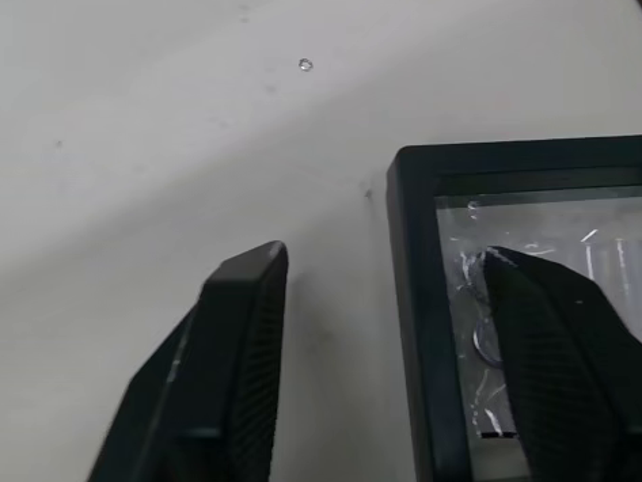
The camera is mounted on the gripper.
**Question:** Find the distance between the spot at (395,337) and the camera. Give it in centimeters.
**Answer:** Approximately 10 cm.

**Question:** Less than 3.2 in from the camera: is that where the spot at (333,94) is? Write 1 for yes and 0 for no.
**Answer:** 0

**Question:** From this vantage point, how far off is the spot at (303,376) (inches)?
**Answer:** Approximately 4 in.

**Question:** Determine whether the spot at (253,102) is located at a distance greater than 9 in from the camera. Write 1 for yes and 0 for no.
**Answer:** 0

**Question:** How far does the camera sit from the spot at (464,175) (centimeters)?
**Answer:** Approximately 10 cm.

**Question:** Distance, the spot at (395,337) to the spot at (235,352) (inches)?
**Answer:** Approximately 2 in.

